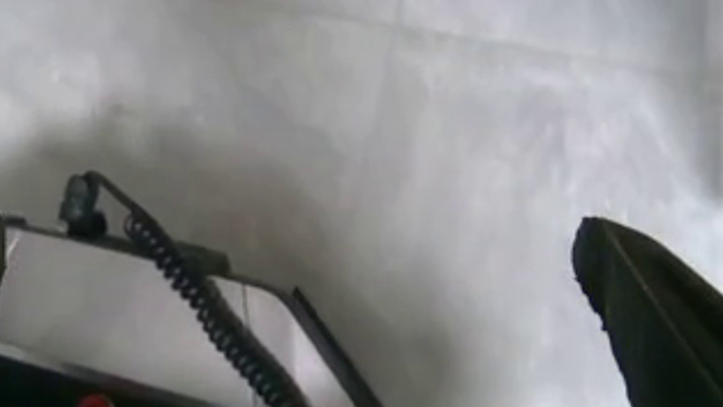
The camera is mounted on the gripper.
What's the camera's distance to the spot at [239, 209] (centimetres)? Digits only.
76.8
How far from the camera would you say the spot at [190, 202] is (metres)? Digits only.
0.772
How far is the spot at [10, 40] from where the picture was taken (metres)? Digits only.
0.796
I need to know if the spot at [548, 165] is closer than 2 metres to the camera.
yes
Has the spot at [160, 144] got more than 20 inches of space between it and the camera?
yes
